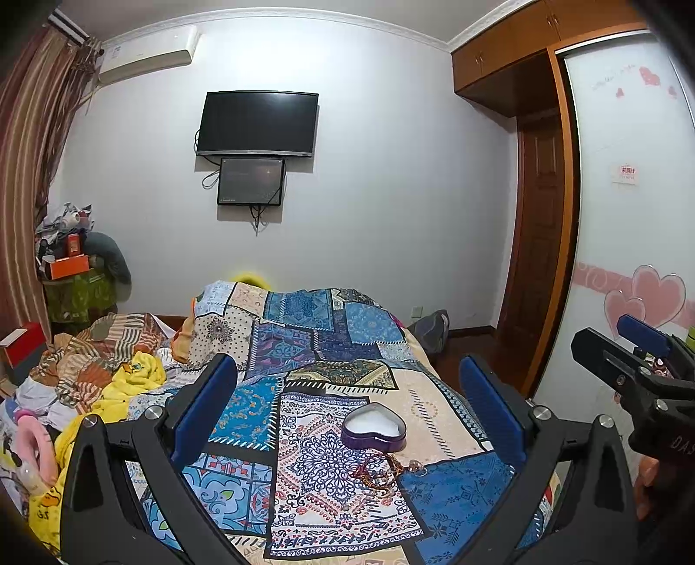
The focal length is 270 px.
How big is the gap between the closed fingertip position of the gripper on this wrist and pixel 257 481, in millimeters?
289

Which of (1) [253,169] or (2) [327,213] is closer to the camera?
(1) [253,169]

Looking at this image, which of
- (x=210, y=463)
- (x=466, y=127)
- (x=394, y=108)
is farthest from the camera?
(x=466, y=127)

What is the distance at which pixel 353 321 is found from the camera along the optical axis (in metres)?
0.975

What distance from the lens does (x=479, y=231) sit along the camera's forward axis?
197.7cm

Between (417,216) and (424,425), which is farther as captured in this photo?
(417,216)

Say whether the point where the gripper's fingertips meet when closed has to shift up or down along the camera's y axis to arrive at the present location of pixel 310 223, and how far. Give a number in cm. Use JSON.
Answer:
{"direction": "up", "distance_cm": 39.1}

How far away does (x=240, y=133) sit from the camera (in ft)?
4.372

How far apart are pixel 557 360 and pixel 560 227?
1061 mm

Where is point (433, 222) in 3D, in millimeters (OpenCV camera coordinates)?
(620, -419, 1854)

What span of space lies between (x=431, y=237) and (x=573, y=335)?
3.999 ft

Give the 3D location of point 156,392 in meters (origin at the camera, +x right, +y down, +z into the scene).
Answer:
(-0.400, 0.233, 0.413)

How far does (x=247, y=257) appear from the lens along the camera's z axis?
1605 mm

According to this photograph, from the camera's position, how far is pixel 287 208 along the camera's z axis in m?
1.592

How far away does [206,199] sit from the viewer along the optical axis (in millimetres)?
1451

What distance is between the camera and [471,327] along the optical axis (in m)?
2.211

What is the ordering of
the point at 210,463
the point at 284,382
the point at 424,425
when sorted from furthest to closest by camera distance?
the point at 284,382 → the point at 424,425 → the point at 210,463

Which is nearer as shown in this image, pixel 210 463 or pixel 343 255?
pixel 210 463

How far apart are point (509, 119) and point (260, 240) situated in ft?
7.859

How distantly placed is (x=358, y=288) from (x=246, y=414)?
57.85 inches

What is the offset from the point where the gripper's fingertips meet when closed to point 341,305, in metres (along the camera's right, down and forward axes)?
(-0.025, 0.063, 0.892)

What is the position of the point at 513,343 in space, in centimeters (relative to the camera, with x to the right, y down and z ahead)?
(140.3, 53.8, 190.9)

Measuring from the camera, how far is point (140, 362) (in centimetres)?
58.0

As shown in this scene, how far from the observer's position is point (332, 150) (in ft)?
5.129

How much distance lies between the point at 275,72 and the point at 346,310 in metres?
1.601

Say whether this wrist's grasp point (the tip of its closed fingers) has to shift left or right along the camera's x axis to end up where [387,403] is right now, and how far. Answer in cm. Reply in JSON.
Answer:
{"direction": "right", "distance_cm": 7.7}

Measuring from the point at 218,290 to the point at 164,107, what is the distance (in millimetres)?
1462
